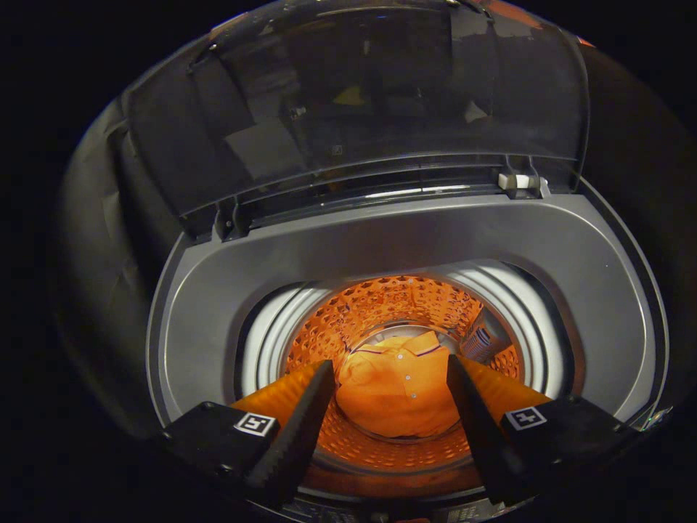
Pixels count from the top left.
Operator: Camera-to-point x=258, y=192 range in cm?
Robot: 16.3
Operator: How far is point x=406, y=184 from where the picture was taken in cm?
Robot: 15.0
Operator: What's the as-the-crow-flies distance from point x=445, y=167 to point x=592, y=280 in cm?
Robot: 14.2
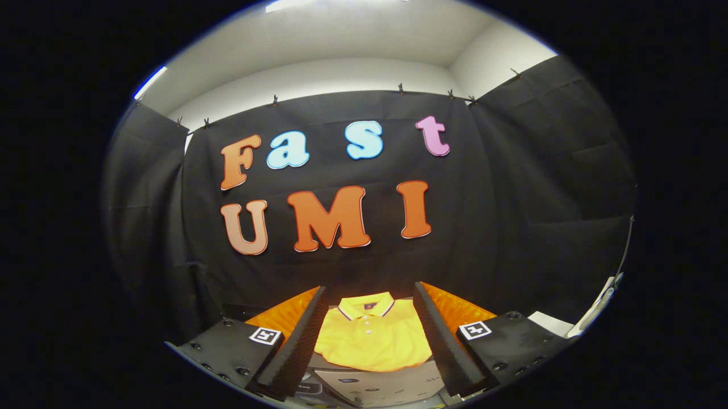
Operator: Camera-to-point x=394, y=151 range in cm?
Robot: 98.9
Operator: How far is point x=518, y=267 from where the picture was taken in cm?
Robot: 87.6
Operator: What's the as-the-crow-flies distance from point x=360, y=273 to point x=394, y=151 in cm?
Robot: 77.7
